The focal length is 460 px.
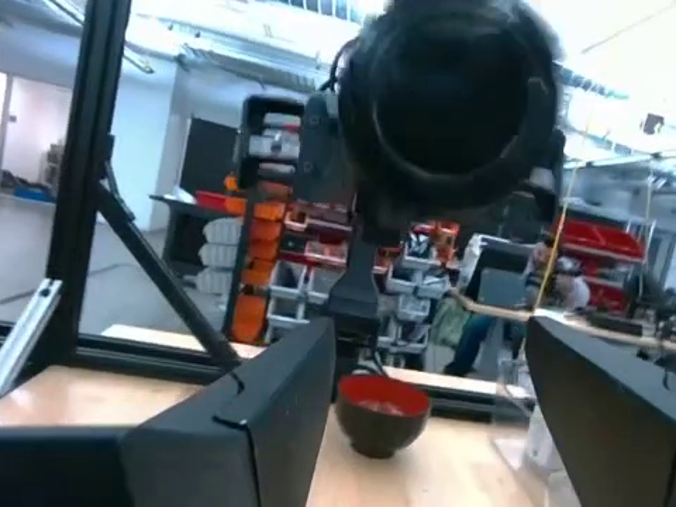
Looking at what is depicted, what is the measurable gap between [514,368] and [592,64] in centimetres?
436.2

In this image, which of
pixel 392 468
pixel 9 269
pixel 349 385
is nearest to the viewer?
pixel 392 468

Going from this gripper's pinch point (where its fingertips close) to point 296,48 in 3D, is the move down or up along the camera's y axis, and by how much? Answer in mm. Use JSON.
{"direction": "up", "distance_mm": 2017}

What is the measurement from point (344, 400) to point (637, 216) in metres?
5.384

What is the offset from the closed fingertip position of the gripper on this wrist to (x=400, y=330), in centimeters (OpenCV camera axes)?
(31.6, 38.9, 228.5)

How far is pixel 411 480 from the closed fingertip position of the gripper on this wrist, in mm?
440

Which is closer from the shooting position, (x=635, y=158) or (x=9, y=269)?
(x=9, y=269)

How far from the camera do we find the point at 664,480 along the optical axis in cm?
5.7

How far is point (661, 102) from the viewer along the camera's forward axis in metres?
4.130

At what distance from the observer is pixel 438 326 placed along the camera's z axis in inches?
104.56

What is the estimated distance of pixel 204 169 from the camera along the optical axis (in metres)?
4.085

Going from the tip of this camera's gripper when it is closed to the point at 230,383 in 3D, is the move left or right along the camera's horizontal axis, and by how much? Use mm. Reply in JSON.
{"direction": "left", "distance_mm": 39}

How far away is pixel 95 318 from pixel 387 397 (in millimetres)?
2932

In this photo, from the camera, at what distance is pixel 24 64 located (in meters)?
4.618

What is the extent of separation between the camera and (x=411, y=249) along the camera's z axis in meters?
2.282

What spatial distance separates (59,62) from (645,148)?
6.041 metres

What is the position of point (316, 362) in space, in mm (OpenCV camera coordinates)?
(-4, 21, 87)

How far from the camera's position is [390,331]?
239.0 cm

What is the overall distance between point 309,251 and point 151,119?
129.00 inches

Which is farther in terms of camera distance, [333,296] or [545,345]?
[333,296]

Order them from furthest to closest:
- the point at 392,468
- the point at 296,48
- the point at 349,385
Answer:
the point at 296,48 > the point at 349,385 > the point at 392,468

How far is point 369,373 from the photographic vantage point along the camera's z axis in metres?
0.592

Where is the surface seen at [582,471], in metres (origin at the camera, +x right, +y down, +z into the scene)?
(0.044, 0.039, 0.077)

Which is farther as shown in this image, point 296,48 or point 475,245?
point 296,48

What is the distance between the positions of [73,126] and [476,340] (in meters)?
2.407

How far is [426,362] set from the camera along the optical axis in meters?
2.432

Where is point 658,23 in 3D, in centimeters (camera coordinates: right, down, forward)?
(252.0, -181.7, 330.2)
